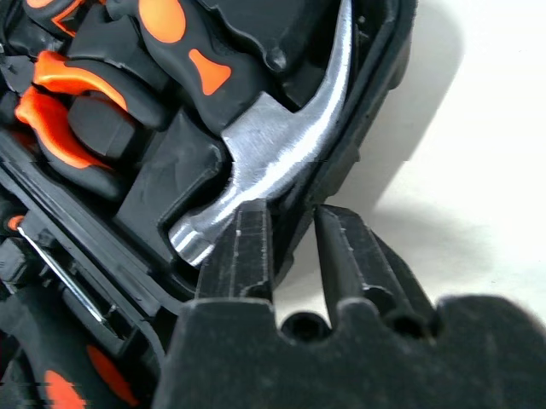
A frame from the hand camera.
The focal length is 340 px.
- the surface at (405, 276) depth from viewpoint (mm): 71
- 3D dist the surface at (131, 111) to the hammer at (281, 145) (mm): 70
- Euclidean the surface at (405, 276)–the surface at (205, 237) (mm): 74
- the hammer at (281, 145) distance from lens (mm): 115
- range to the surface at (49, 255) (mm): 159
- depth at the surface at (205, 237) (mm): 124
